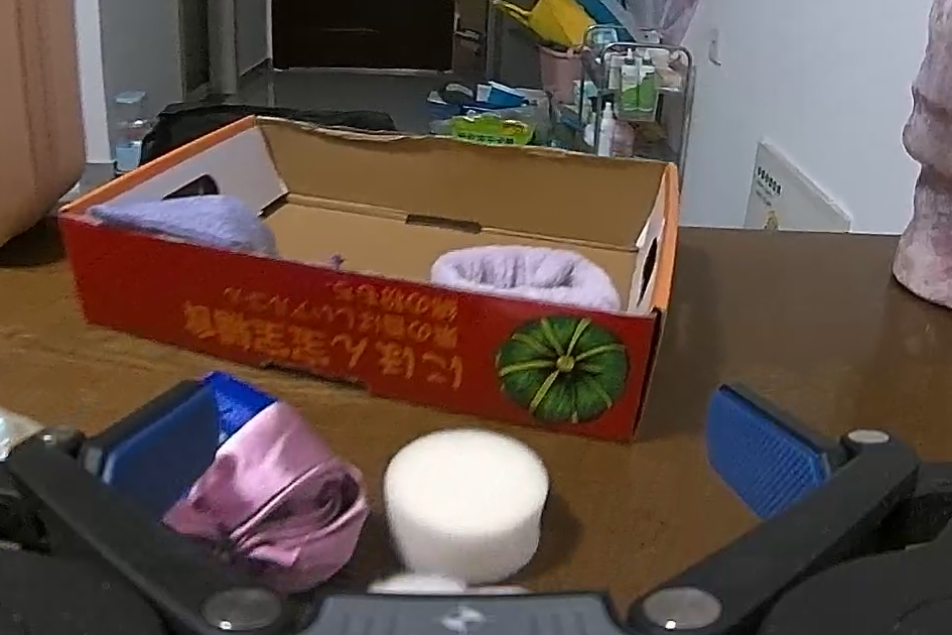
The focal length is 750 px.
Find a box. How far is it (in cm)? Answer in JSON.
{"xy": [360, 215], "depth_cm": 58.6}
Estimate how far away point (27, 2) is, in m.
0.453
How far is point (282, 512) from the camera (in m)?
0.234
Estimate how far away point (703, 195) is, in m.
1.849
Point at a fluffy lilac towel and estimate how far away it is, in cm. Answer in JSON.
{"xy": [566, 278], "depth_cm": 38.6}
